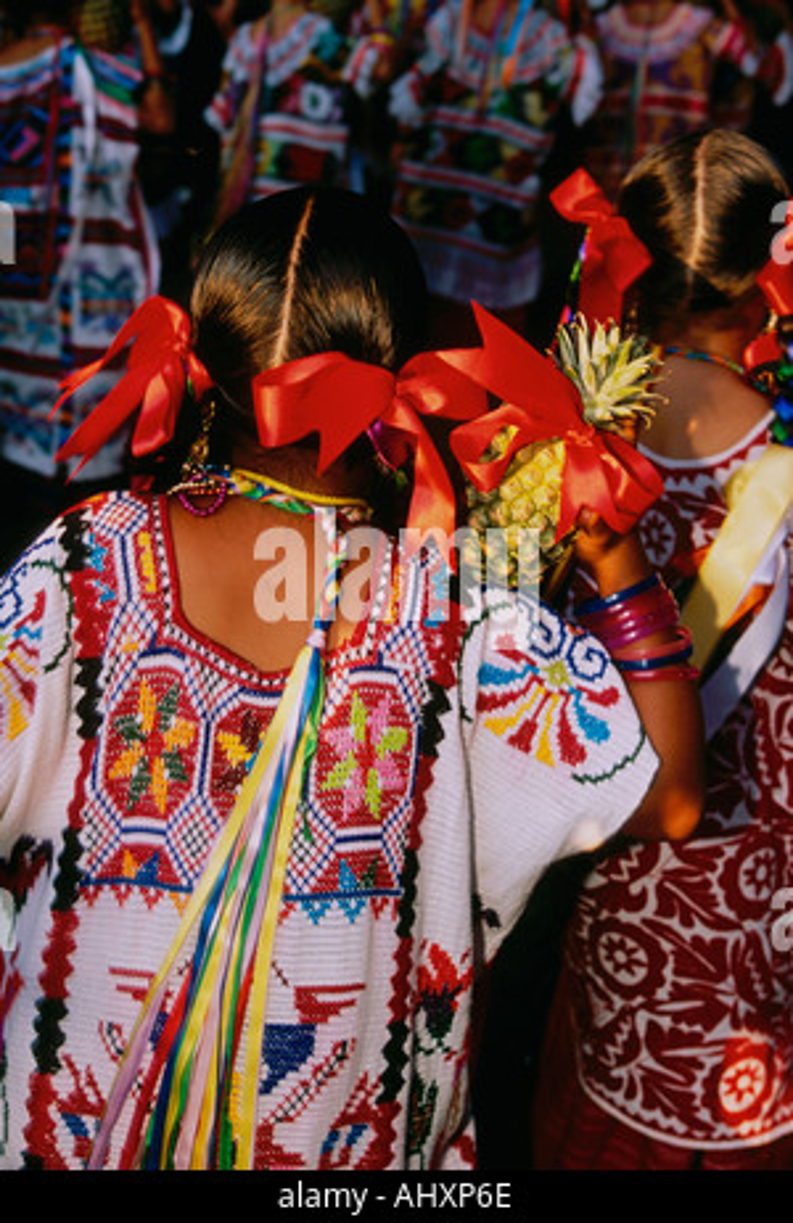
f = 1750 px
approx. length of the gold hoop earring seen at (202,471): 3.1 inches
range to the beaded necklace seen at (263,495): 46.3 inches
